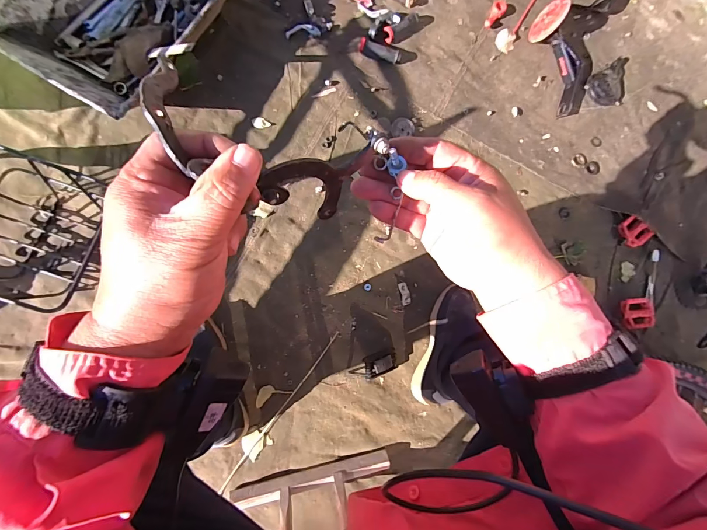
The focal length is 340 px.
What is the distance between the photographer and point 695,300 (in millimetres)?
869

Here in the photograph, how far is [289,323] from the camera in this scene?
73.3 cm

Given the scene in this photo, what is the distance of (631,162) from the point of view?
2.990ft

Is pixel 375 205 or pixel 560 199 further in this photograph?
pixel 560 199

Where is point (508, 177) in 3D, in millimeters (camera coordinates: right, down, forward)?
(393, -223, 856)

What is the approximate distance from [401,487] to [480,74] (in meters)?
0.931

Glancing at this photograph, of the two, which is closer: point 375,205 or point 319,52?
point 375,205

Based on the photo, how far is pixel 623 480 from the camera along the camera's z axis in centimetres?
20.7

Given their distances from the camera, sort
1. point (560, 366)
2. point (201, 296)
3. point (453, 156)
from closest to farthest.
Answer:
1. point (201, 296)
2. point (560, 366)
3. point (453, 156)

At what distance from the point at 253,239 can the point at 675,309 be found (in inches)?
42.27

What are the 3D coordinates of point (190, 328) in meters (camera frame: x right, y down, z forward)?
(-0.101, 0.039, 0.210)

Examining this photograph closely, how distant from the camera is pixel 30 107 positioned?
69.4 cm

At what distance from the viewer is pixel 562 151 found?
884 mm

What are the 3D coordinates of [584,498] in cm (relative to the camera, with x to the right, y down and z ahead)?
(15.7, 15.9, 23.0)

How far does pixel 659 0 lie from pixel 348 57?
953 millimetres

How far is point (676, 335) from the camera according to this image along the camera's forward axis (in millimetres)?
855

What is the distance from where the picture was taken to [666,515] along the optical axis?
193 mm

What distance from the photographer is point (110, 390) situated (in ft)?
0.594

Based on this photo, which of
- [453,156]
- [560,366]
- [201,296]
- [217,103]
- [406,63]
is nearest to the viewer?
[201,296]

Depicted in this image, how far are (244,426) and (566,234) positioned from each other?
0.891m

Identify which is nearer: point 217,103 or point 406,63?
point 217,103

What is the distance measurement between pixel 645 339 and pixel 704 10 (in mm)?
1004

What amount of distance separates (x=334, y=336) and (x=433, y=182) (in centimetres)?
56.3
